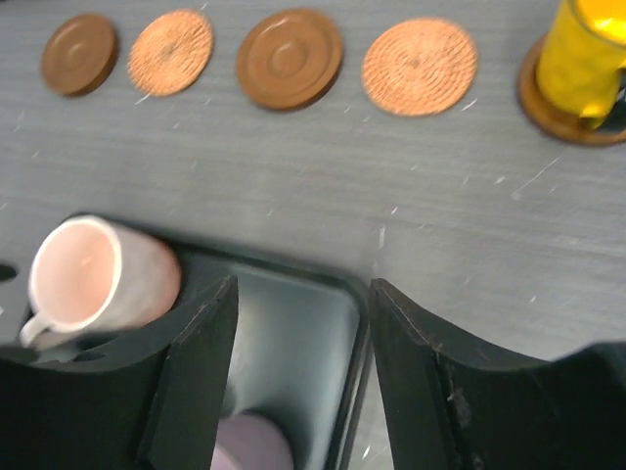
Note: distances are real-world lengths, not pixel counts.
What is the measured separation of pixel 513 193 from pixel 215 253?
0.853 feet

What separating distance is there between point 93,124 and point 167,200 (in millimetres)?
151

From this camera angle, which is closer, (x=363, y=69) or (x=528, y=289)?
(x=528, y=289)

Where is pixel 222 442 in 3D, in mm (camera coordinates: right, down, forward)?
(-55, 131, 246)

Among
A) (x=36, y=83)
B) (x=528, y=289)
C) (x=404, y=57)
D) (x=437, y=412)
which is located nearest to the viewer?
(x=437, y=412)

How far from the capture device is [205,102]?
40.7cm

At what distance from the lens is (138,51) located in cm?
44.4

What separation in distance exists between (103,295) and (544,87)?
412mm

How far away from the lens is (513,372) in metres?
0.045

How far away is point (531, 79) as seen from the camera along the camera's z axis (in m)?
0.305

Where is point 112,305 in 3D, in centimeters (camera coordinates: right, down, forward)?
(-14.7, 5.0, 28.8)

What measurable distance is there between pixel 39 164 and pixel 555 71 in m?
0.535

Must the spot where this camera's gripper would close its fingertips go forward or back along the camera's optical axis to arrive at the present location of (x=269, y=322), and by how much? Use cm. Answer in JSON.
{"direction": "forward", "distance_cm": 18.7}

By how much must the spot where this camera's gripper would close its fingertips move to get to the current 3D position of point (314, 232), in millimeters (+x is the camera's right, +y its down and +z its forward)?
(8, -24, 193)

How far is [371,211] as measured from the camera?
332 mm

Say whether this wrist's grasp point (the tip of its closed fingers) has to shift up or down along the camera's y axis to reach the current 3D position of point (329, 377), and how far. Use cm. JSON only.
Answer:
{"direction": "down", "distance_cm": 9.4}

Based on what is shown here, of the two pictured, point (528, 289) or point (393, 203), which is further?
point (393, 203)

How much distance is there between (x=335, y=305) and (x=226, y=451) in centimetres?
13.7

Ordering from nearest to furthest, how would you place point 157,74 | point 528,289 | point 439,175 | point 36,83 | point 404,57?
point 528,289 → point 439,175 → point 404,57 → point 157,74 → point 36,83

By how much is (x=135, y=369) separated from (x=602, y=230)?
32.9cm

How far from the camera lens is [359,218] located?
33.4cm

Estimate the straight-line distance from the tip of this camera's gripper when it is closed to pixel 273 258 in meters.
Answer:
0.177

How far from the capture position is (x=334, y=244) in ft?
1.101

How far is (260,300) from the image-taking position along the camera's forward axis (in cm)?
34.3

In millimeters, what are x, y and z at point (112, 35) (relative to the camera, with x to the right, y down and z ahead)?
(-232, -243, 453)

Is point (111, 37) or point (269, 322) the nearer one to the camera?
point (269, 322)

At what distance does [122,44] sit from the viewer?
1.509 ft
